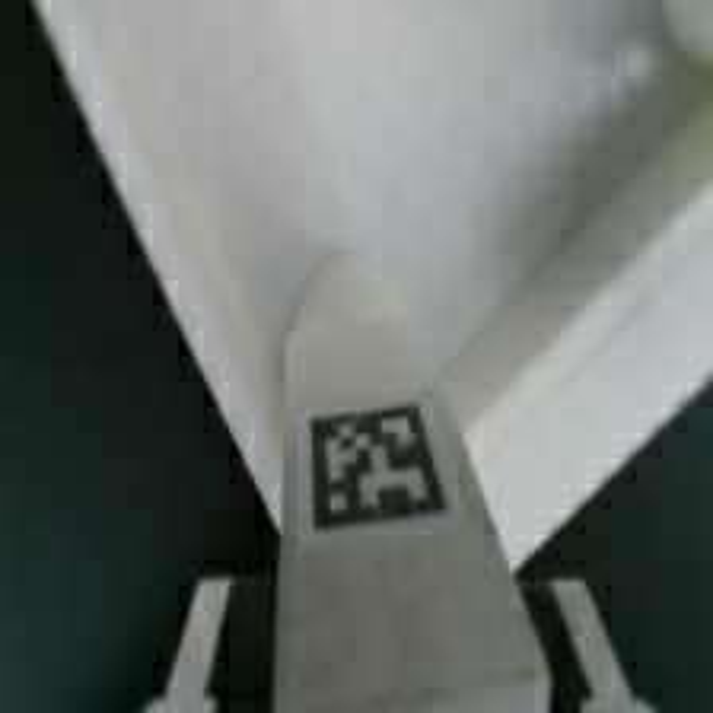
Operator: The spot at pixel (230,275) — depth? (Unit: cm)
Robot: Measured from the camera, the spot at pixel (230,275) is 14.2 centimeters away.
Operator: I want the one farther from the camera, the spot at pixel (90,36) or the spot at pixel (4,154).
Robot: Between the spot at pixel (90,36) and the spot at pixel (4,154), the one lying at greater depth is the spot at pixel (4,154).
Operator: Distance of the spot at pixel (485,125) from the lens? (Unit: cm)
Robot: Measured from the camera, the spot at pixel (485,125) is 13.9 centimeters away.
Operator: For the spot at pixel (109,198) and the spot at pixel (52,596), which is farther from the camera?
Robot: As for the spot at pixel (109,198) and the spot at pixel (52,596), the farther away is the spot at pixel (52,596).
